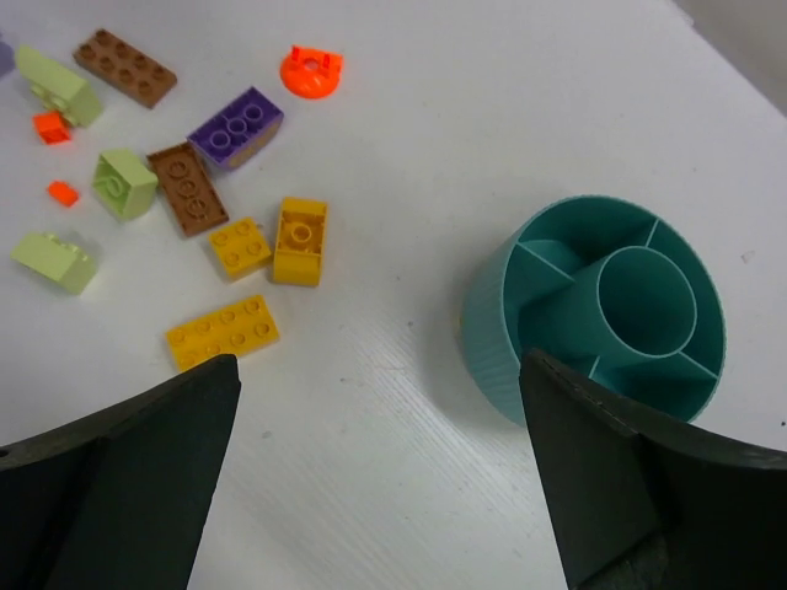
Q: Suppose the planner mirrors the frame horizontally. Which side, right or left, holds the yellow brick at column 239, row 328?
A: right
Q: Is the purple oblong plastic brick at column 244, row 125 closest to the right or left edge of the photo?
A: left
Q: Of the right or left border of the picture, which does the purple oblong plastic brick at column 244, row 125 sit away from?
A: right
